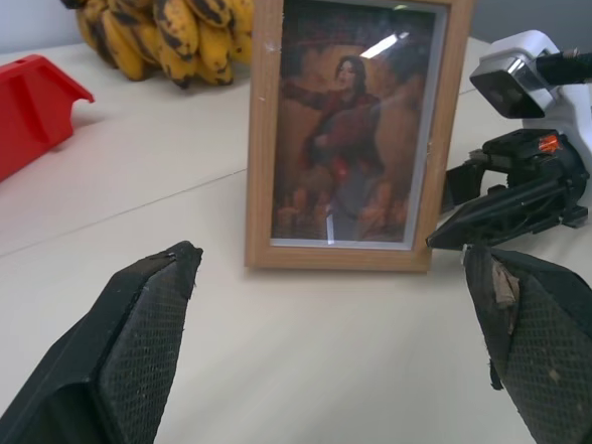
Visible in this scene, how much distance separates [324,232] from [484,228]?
0.313 feet

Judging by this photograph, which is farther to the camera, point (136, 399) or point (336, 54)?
point (336, 54)

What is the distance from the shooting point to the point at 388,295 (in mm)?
249

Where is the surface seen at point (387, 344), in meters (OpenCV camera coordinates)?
(0.051, 0.069, 0.221)

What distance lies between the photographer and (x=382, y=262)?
256 mm

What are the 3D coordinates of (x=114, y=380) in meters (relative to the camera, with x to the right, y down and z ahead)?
(-0.028, 0.025, 0.061)

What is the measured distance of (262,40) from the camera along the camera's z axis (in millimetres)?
217

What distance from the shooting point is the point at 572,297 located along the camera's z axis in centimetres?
6.9

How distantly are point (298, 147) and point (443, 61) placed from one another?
0.319ft

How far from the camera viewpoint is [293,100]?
23.2 cm

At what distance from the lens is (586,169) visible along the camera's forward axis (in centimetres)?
24.1

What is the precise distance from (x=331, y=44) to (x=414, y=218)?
11.7 cm

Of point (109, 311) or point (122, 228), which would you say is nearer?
point (109, 311)

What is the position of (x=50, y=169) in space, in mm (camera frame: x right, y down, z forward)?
(-210, -45, 338)

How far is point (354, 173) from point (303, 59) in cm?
7.3

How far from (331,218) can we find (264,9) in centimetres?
12.5

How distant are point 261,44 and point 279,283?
0.462 ft

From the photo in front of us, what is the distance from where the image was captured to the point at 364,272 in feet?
0.864

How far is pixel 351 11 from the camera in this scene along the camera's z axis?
0.220 m

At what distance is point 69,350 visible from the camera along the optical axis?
0.199 feet

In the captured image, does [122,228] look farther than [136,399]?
Yes

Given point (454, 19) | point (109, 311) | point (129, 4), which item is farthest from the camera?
point (129, 4)

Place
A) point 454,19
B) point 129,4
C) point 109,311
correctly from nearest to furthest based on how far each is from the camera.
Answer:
point 109,311, point 454,19, point 129,4
